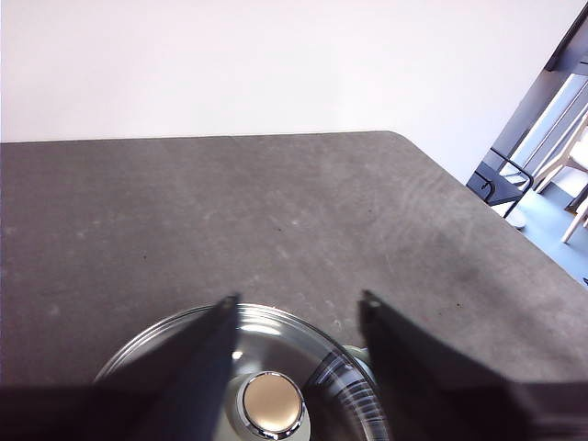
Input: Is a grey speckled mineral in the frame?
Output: no
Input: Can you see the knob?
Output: yes
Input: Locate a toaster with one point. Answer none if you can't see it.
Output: none
